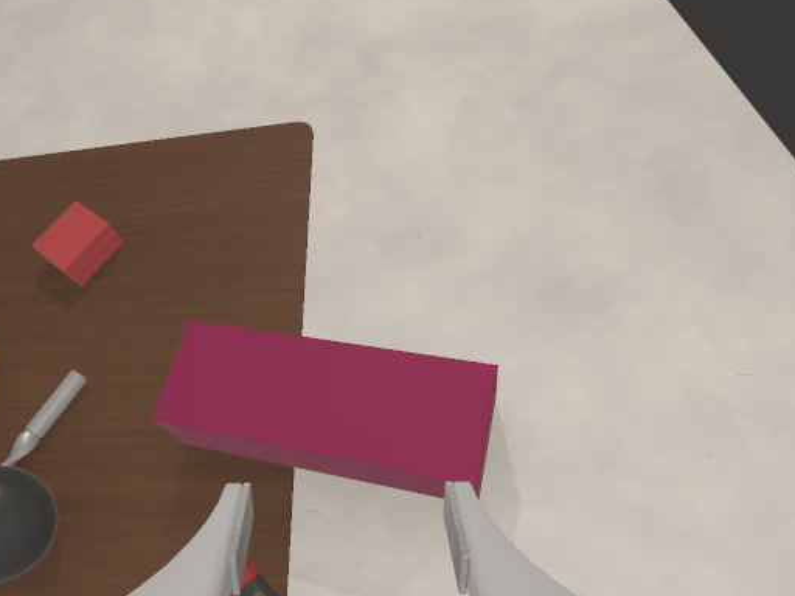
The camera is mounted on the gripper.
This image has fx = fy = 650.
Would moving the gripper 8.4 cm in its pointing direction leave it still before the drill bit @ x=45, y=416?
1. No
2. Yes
2
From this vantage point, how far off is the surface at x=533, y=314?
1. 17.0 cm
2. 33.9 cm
2
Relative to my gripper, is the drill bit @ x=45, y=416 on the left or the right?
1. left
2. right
1
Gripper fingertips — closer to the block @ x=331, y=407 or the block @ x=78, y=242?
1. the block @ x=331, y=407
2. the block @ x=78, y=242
1
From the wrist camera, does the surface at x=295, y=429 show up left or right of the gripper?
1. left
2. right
1
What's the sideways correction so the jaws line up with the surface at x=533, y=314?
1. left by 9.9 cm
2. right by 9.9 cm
2
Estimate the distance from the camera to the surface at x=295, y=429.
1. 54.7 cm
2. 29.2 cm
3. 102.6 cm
2
